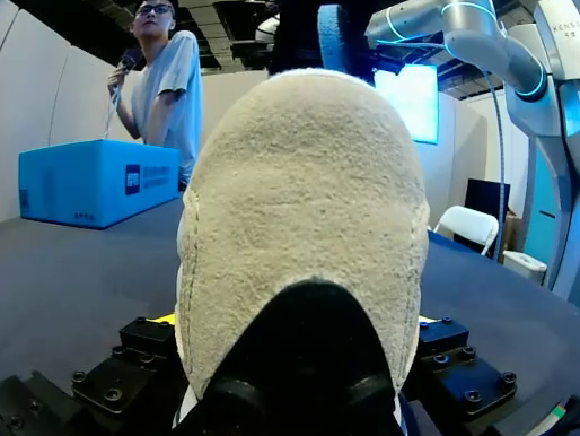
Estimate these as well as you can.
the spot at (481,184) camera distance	187 cm
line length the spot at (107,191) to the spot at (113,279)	20 cm
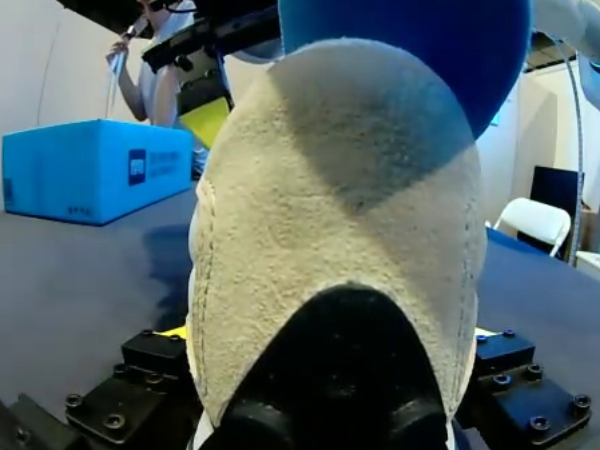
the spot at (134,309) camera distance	16 cm
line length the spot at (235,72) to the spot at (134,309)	246 cm
